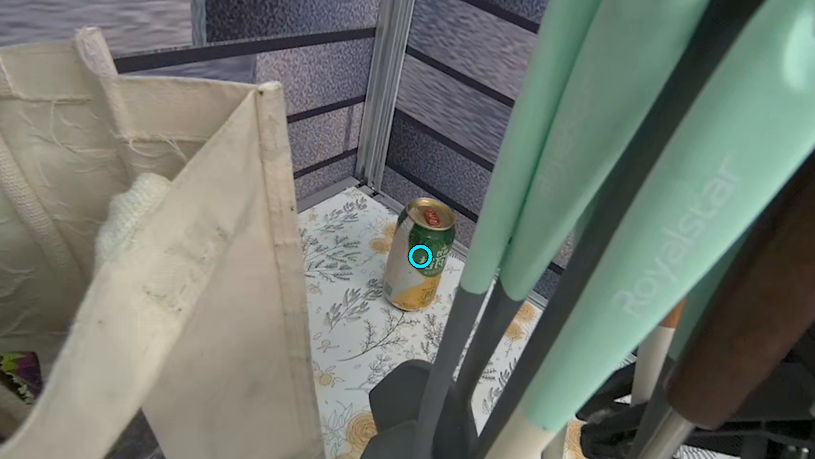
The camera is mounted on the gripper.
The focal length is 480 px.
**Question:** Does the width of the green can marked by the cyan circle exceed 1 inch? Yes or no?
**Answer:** Yes.

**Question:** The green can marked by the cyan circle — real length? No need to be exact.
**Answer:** 5 inches.

